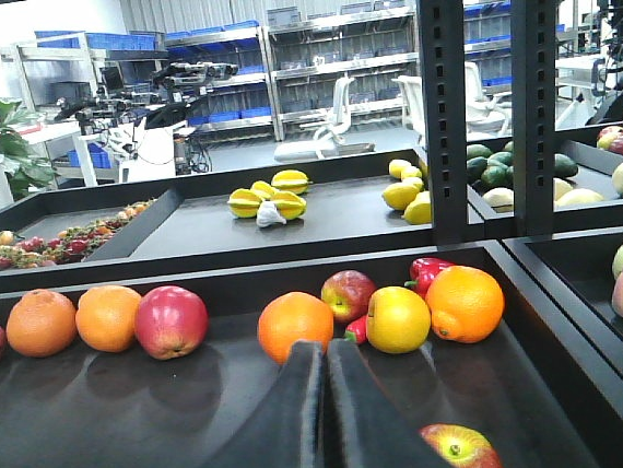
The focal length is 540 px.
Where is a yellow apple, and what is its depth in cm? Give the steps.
Pixel: (398, 317)
Edge pixels: (398, 287), (398, 353)
Size in pixels = 353 - 287 = 66 px
Actual size ≈ 8.0 cm
Distance = focal length * actual size / size in pixels = 540 * 8.0 / 66 = 65.5 cm
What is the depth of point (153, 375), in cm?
70.6
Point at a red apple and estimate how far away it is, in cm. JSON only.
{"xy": [469, 455], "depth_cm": 39.2}
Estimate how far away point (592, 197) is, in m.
0.933
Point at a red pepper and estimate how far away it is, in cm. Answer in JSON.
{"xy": [425, 268], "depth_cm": 75.6}
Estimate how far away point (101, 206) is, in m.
1.630
